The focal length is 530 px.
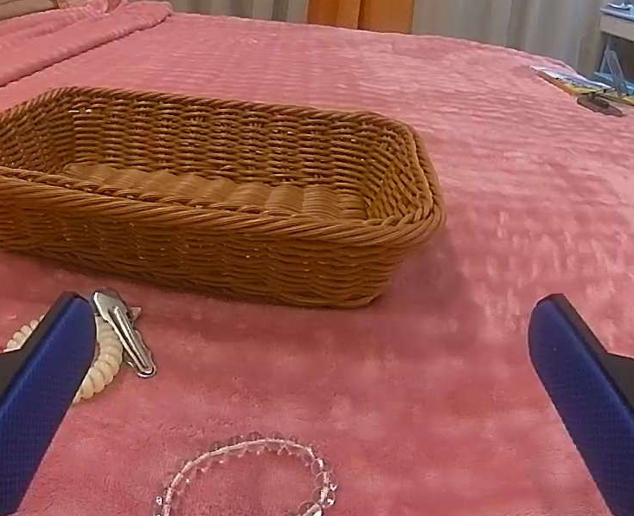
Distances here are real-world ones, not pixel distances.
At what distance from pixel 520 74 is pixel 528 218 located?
0.803 meters

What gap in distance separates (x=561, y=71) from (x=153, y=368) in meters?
1.249

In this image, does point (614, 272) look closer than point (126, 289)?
No

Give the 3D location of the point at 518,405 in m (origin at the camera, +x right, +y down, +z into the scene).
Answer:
(0.090, 0.070, 0.225)

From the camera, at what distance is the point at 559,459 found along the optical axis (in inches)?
7.67

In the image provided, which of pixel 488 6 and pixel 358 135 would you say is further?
pixel 488 6

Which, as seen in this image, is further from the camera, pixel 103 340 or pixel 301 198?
pixel 301 198

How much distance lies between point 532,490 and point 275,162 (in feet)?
0.947

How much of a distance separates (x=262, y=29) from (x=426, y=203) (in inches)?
45.01

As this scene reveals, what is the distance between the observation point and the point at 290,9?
6.283ft

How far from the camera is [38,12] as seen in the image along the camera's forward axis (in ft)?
3.239

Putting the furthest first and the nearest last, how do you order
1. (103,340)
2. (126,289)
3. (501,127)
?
(501,127) → (126,289) → (103,340)

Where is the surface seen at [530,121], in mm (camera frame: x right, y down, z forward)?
(296, -179, 678)

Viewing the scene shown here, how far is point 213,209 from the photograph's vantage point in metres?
0.231

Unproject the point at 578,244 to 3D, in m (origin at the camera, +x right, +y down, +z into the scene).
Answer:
(0.194, -0.004, 0.366)

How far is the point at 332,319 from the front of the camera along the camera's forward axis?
0.274 metres

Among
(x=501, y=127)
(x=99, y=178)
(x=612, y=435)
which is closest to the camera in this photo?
(x=612, y=435)

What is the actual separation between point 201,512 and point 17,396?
0.111 m

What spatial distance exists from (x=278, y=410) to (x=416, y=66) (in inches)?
35.01

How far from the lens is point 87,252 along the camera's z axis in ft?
0.889

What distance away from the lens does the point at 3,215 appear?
10.16 inches

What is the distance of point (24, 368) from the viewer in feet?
0.268

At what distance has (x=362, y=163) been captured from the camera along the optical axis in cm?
38.8
